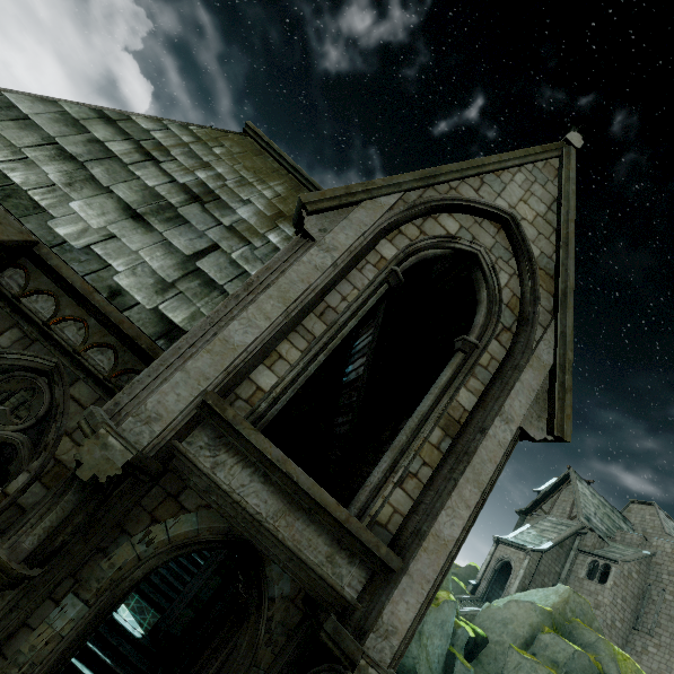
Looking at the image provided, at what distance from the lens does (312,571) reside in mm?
4315

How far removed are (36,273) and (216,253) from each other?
274cm

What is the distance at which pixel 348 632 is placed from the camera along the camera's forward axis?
4.15 meters

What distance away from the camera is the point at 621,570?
91.9 feet

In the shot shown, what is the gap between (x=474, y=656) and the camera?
20542 mm

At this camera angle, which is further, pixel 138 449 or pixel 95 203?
pixel 95 203

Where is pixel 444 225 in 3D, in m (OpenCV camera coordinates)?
(1.90, -1.97, 6.39)

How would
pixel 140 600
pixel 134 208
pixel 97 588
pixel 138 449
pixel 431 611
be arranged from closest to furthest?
pixel 138 449 → pixel 97 588 → pixel 134 208 → pixel 140 600 → pixel 431 611

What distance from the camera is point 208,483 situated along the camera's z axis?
4290 millimetres

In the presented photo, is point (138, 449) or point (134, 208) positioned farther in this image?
point (134, 208)

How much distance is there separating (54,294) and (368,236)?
15.1 ft

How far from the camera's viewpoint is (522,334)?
6.07 m

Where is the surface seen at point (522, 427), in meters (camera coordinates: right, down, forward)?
(2.82, 1.37, 5.48)

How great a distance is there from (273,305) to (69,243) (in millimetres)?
3405

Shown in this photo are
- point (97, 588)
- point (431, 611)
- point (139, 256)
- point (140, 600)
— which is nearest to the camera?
point (97, 588)

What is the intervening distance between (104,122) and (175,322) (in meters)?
4.94

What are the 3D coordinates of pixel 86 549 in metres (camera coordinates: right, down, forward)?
(-3.18, 2.69, 4.56)

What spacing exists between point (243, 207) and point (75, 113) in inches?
137

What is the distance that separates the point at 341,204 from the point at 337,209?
11 cm

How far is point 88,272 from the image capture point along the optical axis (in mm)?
5387

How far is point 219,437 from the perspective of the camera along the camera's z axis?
4.42 meters

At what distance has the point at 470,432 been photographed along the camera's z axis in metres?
5.28
